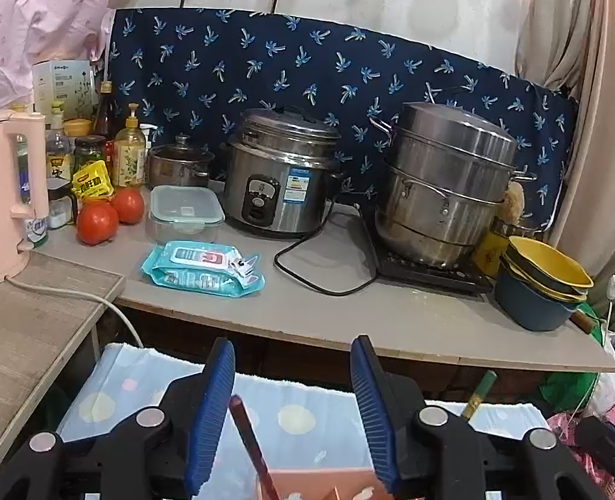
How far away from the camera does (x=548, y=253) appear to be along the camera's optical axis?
80.9 cm

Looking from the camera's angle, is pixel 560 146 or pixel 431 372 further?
pixel 560 146

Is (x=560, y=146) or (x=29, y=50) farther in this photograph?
(x=560, y=146)

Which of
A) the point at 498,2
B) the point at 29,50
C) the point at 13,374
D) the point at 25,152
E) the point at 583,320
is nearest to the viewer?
the point at 13,374

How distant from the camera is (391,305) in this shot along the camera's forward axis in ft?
2.272

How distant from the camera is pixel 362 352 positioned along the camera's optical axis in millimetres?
112

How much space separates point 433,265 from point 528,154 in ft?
1.772

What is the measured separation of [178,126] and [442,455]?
1.127 metres

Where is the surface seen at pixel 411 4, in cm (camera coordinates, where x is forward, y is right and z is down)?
(94.1, 32.8, -75.0)

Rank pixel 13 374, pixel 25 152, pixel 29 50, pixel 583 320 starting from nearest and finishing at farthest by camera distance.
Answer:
1. pixel 13 374
2. pixel 25 152
3. pixel 29 50
4. pixel 583 320

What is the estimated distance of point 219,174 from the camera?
3.451 ft

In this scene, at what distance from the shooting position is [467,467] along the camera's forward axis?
0.060 metres

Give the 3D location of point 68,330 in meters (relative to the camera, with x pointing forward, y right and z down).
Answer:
(0.395, -0.299, 0.103)

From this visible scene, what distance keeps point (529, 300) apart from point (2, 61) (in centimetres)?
121.6

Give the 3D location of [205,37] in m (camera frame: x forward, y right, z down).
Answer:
(0.890, -0.278, -0.588)

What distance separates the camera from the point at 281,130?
2.447ft

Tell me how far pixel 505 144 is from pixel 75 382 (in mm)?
869

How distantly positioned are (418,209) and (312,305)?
0.292 metres

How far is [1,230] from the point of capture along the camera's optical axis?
40.7cm

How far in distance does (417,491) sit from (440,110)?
2.427 feet

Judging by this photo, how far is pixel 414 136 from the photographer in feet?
2.319

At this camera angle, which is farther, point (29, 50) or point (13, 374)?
point (29, 50)

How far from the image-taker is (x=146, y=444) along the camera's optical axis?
67 mm
